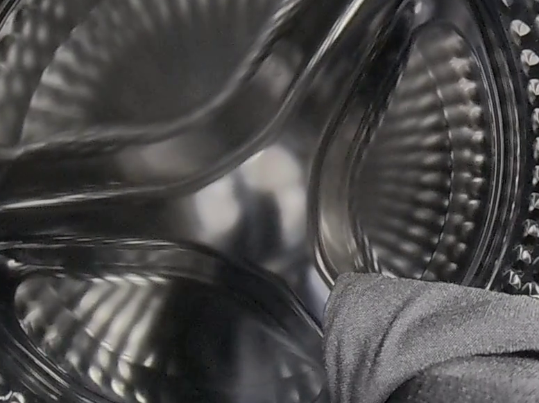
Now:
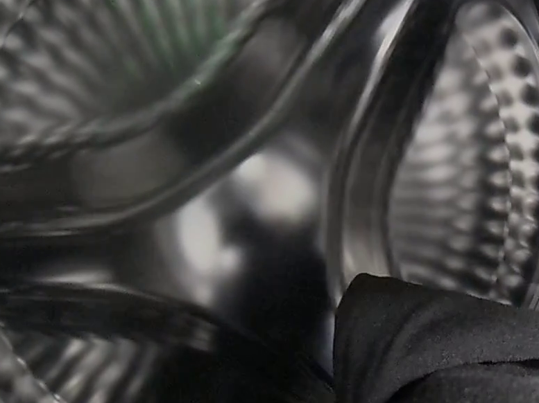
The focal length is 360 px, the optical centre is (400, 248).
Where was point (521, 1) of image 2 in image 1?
[468, 24]
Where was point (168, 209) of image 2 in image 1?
[191, 181]
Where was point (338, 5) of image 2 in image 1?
[323, 29]
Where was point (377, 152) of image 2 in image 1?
[349, 142]
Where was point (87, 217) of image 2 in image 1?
[127, 186]
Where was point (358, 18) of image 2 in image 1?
[339, 38]
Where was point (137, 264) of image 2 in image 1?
[164, 222]
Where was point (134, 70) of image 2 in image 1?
[166, 78]
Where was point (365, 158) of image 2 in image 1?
[336, 148]
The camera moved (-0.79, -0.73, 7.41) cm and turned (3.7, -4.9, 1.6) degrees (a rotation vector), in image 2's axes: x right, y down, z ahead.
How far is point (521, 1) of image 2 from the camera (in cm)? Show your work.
Match in image 1: (468, 24)
Lens distortion: too large to triangulate
Depth by eye ≈ 22.5 cm
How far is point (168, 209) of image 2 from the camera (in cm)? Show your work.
Match in image 1: (191, 181)
Lens distortion: too large to triangulate
Depth by eye ≈ 15.6 cm
